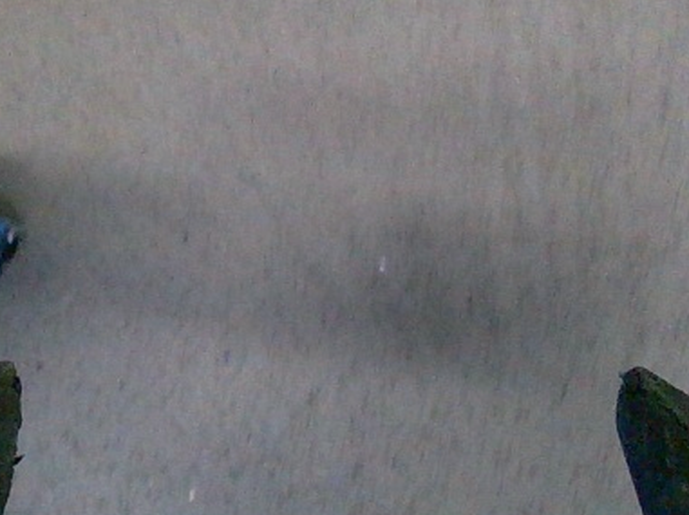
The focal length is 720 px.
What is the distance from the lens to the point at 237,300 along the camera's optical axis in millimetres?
344

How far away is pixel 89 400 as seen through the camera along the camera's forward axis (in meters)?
0.341

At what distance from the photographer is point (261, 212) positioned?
362mm

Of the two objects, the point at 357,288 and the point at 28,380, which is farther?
the point at 28,380

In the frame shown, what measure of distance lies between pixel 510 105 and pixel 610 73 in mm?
46

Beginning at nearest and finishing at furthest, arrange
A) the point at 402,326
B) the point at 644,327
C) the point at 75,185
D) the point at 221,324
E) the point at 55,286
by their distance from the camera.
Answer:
the point at 644,327 → the point at 402,326 → the point at 221,324 → the point at 55,286 → the point at 75,185

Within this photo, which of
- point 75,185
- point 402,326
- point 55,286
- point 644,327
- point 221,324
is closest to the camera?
point 644,327

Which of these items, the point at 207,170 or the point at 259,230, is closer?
the point at 259,230

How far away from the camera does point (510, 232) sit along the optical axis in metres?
0.324

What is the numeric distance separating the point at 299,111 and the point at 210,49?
0.267 ft

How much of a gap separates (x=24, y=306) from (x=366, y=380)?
0.639 ft

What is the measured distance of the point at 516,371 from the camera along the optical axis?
0.984 feet

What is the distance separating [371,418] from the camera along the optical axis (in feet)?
1.006

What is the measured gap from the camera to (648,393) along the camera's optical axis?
0.328 ft

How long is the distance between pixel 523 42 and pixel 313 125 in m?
0.111

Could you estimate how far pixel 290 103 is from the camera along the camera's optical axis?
0.386 m

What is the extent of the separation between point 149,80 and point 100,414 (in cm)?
20.2

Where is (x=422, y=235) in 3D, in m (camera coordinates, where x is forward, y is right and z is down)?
(0.334, 0.034, -0.010)

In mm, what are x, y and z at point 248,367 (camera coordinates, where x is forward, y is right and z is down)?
(329, -44, 50)

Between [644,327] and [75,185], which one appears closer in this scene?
[644,327]

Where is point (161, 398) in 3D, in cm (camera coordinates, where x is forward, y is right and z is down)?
(33.3, -8.6, 6.6)

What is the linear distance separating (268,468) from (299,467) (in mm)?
14

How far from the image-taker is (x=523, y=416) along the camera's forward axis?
29.3 cm
